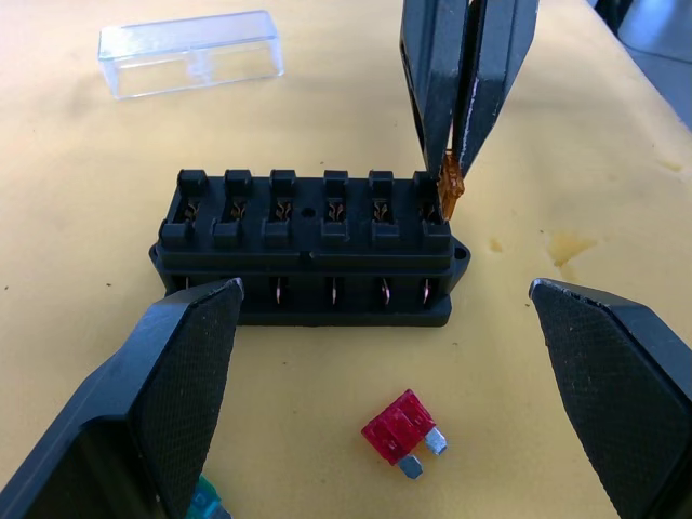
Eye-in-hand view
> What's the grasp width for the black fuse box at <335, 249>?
about 2.0 in
